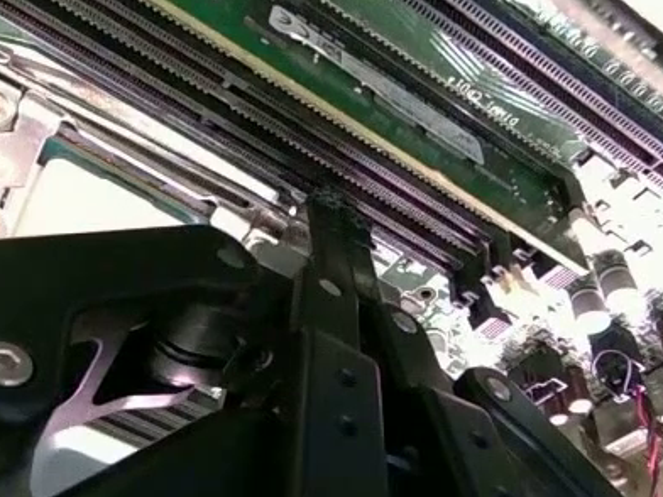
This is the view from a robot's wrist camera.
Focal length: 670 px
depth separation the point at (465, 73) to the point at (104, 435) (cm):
8.4
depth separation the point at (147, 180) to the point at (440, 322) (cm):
3.0
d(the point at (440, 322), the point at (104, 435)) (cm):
12.3
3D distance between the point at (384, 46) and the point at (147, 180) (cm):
6.1
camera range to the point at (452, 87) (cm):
14.1
